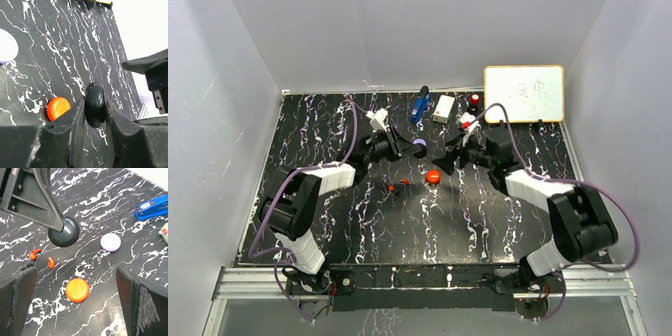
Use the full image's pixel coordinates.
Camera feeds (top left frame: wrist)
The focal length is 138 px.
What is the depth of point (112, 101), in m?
0.474
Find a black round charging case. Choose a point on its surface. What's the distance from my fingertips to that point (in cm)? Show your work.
Where the fingertips would meet: at (95, 102), depth ≈ 14.9 cm
Black round charging case: at (95, 95), depth ≈ 13.3 cm
Ahead = object depth - fingertip depth = 13.3 - 14.9 = -1.6 cm
Right of the fingertips ≈ 0.0 cm
Down from the fingertips ≈ -0.8 cm
Straight-line distance = sqrt(ahead^2 + right^2 + down^2) = sqrt((-1.6)^2 + 0.0^2 + (-0.8)^2) = 1.8 cm
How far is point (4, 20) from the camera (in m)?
0.216
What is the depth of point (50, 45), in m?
0.286
